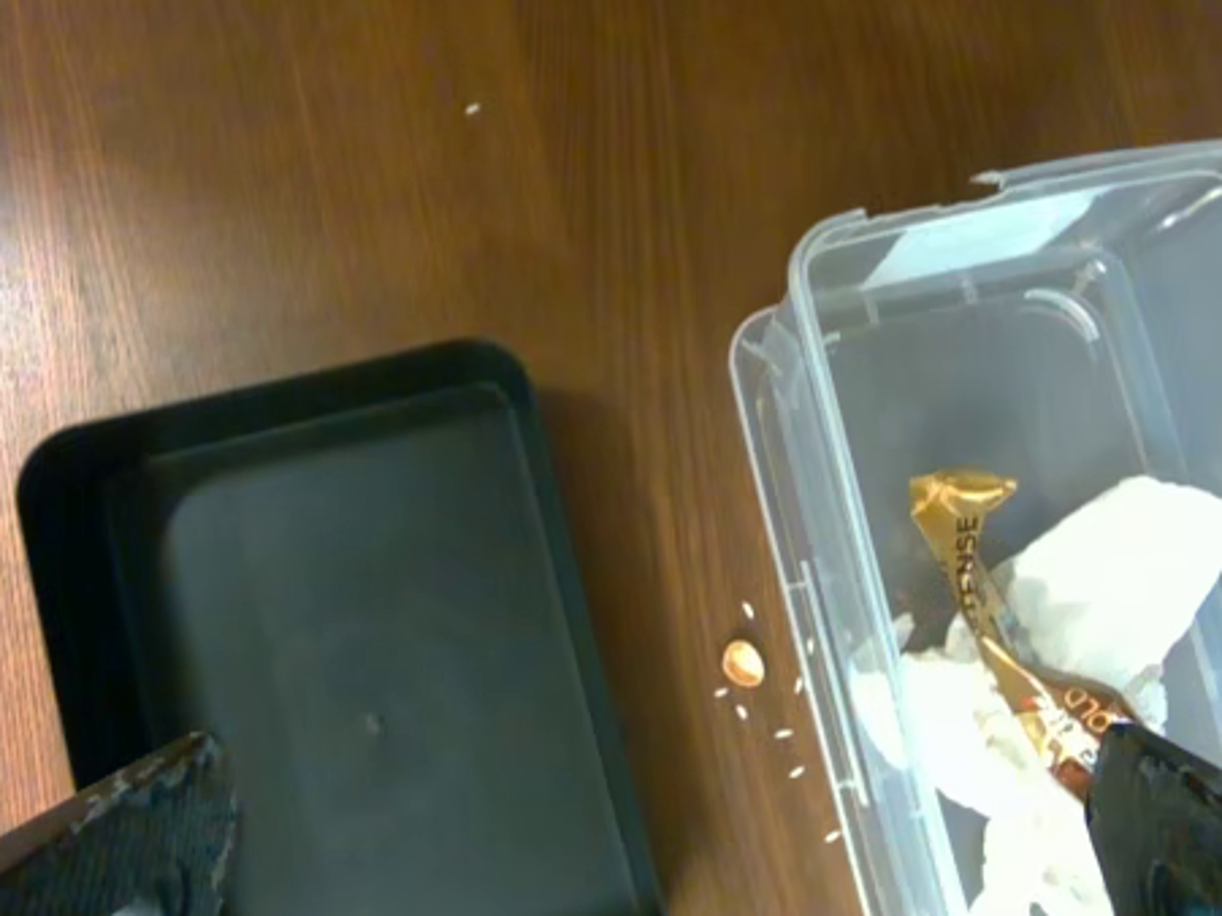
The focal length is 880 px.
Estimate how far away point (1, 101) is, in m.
0.362
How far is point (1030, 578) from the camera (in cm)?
38.4
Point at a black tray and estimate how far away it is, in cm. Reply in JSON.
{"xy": [304, 575], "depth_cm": 35.4}
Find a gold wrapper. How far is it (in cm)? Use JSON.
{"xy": [1068, 708], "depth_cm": 33.7}
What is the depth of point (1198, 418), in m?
0.379
